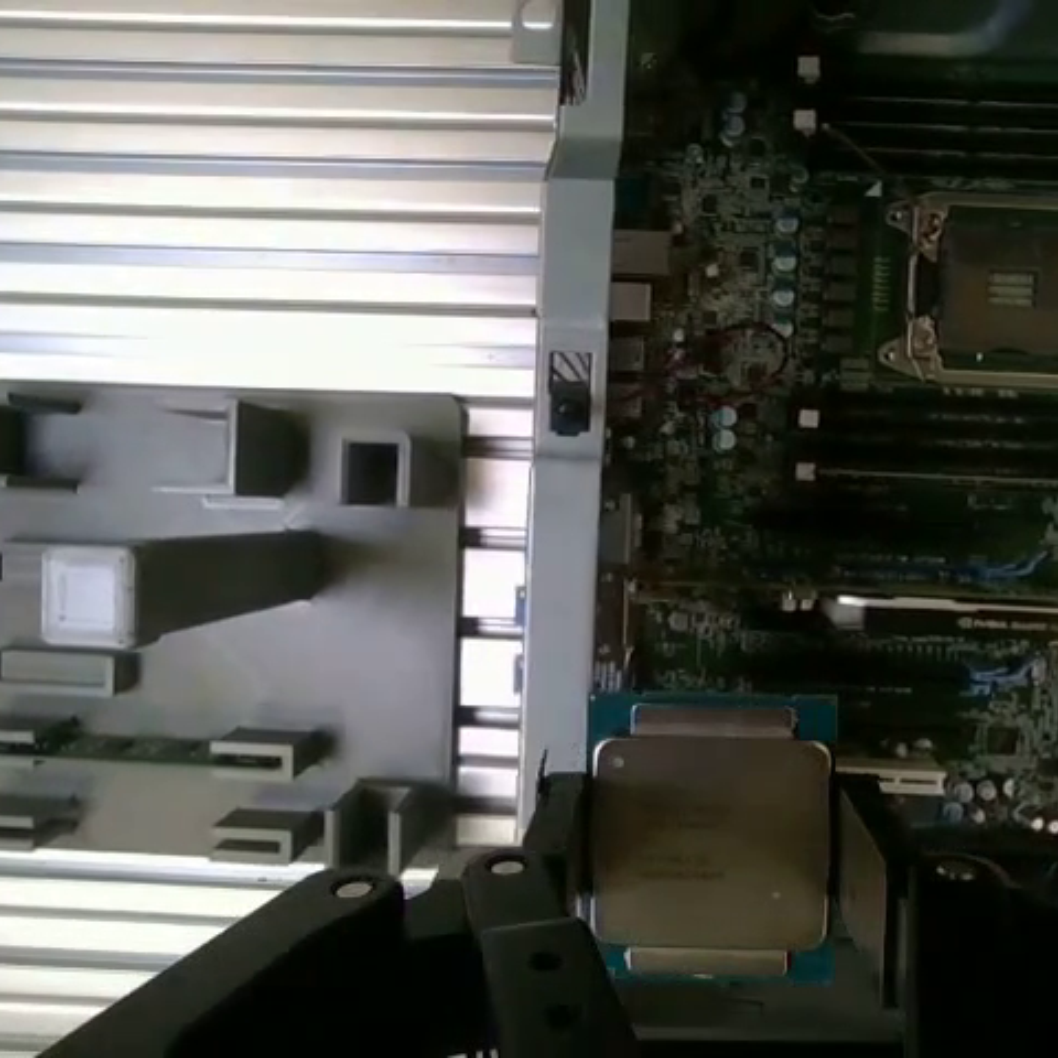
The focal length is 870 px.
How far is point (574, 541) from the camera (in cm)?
20.6
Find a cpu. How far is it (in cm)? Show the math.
Pixel: (708, 838)
Edges: (710, 695), (710, 977)
Size in the image = 977 − 695 = 282 px
Actual size ≈ 5.1 cm
Distance from the camera = focal length × actual size ÷ size in the image = 870 × 5.1 ÷ 282 = 15.7 cm
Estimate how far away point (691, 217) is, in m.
0.352
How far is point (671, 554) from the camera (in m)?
0.358
